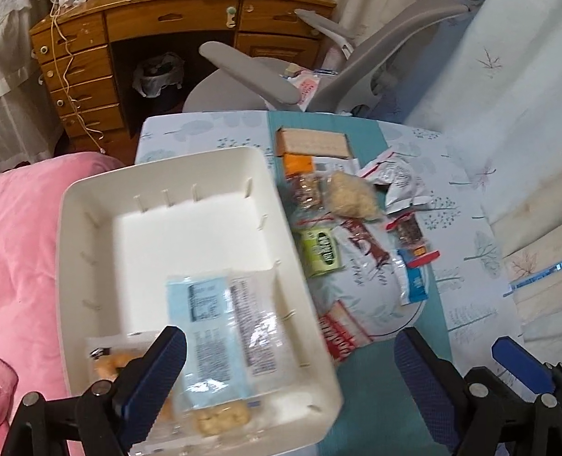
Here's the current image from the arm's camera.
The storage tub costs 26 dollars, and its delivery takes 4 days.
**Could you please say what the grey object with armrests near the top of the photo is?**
An office chair

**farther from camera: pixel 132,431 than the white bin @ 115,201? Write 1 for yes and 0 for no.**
0

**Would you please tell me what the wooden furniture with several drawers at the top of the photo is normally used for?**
Working at and storing things

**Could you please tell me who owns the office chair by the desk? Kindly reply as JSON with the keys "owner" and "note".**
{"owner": null, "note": "The photo does not show who owns the chair."}

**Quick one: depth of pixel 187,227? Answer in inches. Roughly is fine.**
14 inches

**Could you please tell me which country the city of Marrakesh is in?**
Marrakesh is in Morocco.

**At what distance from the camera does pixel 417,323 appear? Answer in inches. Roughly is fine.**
14 inches

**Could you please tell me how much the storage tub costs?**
26 dollars

